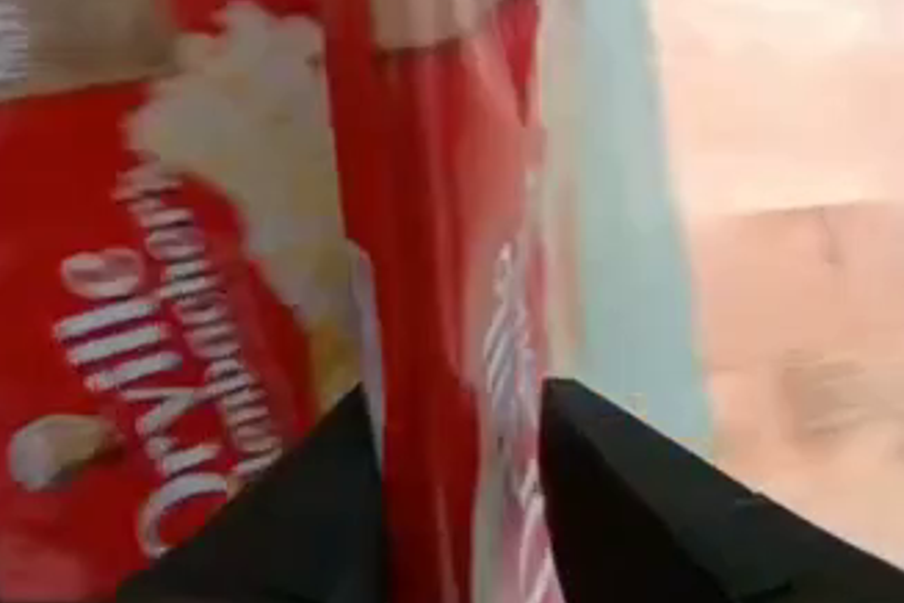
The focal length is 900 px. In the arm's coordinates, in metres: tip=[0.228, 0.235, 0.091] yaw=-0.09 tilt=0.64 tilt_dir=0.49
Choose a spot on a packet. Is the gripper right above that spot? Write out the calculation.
Packet: at (78, 26)
Going straight down, the gripper lands at: (294, 389)
Gap right in the picture ≈ -0.035 m
Gap up in the picture ≈ 0.057 m
Picture right, in the arm's axes = (cos(yaw), sin(yaw)) = (cos(-0.09), sin(-0.09)) = (0.996, -0.090)
Picture up, in the arm's axes = (-sin(yaw), cos(yaw)) = (0.090, 0.996)
Move = gap right · picture right + gap up · picture up = -0.035 · (0.996, -0.090) + 0.057 · (0.090, 0.996) = (-0.030, 0.060) m
Goal = tip + move = (0.228, 0.235) + (-0.030, 0.060) = (0.198, 0.295) m
Length of the move = √((-0.030)² + 0.060²) = 0.067 m
Lined up (within 0.02 m)? 0.067 ≥ 0.02, so no
